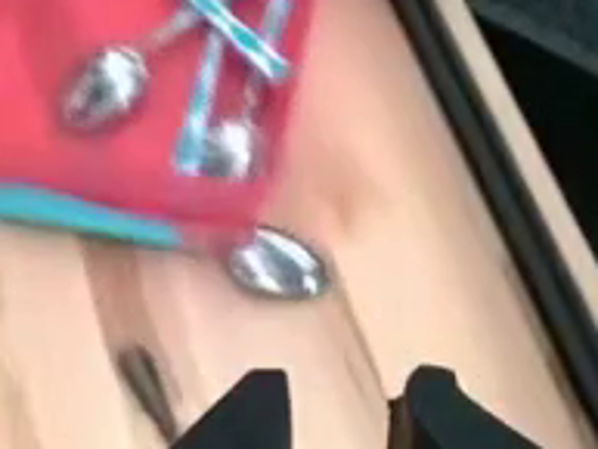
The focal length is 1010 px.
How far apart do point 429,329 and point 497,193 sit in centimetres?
9.0

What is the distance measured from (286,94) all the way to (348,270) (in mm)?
103

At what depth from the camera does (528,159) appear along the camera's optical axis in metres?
0.59

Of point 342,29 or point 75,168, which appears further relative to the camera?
point 342,29

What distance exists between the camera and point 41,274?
530 mm

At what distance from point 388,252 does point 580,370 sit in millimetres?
118

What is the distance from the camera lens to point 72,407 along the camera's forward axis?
49.9cm

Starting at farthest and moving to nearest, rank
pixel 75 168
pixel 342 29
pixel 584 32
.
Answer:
pixel 584 32 → pixel 342 29 → pixel 75 168

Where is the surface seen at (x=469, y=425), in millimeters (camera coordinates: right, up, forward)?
(15, -18, 89)

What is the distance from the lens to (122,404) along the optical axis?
503 millimetres

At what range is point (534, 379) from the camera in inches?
21.03

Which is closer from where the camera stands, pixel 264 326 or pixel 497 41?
pixel 264 326

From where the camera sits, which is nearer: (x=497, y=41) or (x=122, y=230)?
(x=122, y=230)

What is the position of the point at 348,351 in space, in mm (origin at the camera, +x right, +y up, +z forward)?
(25, -67, 530)

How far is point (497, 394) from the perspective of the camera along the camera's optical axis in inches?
20.79

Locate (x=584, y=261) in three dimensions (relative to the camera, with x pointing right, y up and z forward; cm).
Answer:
(15.5, -2.1, 55.7)

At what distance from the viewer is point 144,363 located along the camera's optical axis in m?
0.51

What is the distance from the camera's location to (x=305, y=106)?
1.951ft

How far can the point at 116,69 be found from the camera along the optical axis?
57.1 centimetres

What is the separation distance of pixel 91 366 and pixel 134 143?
0.13m

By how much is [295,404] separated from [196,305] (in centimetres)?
7.4

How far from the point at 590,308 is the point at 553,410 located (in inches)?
2.29

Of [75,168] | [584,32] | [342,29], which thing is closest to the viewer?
[75,168]
